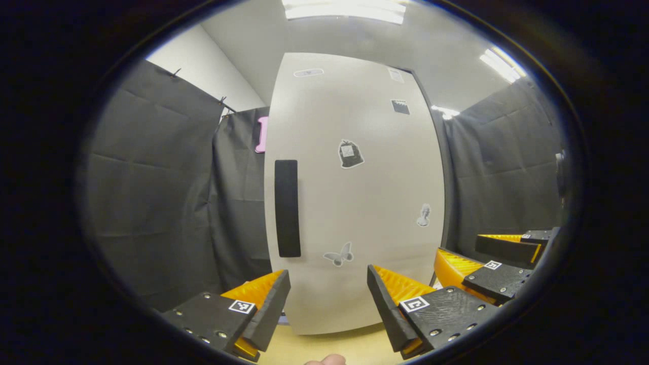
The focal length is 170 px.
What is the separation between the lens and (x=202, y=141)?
3.004 ft

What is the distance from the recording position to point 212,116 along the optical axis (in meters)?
1.020

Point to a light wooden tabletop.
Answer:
[324,347]

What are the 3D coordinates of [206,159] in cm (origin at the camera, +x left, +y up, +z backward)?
(86.0, 21.3, -95.3)

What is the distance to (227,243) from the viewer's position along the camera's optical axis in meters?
0.877

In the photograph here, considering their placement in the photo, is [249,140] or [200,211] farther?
[249,140]

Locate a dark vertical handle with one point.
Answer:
(287, 208)

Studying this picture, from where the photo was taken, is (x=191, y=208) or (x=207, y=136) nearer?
(x=191, y=208)

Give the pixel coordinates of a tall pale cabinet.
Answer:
(355, 203)

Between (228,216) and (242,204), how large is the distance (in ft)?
0.461

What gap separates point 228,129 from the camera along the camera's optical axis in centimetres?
108.7

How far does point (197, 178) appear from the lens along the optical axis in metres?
0.854

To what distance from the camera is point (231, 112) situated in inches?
51.41

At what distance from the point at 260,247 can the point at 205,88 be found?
1.899 metres

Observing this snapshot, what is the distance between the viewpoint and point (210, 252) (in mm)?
800

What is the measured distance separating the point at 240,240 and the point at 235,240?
0.039 m

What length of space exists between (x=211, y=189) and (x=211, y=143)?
42.5 cm

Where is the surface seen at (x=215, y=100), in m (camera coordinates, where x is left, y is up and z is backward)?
(0.985, 0.880, -1.038)

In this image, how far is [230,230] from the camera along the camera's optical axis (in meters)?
0.899
